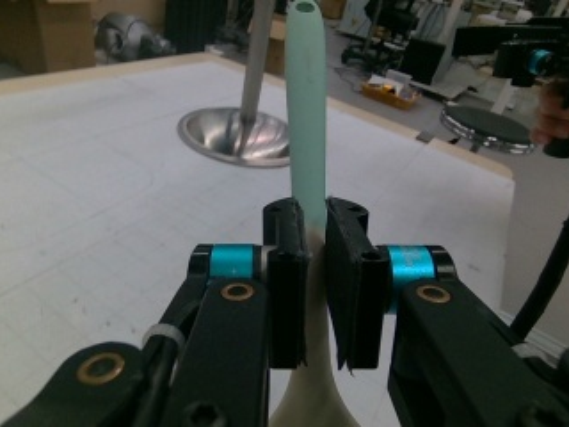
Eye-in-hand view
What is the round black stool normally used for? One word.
Sitting

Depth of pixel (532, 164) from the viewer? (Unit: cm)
245.3 cm

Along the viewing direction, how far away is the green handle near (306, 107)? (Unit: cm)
10.5 cm

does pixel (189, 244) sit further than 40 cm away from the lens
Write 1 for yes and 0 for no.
0

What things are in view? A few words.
Gripper, green-handled utensil, metal base with pole, table, stool, cardboard box

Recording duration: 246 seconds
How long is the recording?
246 seconds

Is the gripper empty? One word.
No

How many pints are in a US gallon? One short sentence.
There are eight pints in a US gallon.

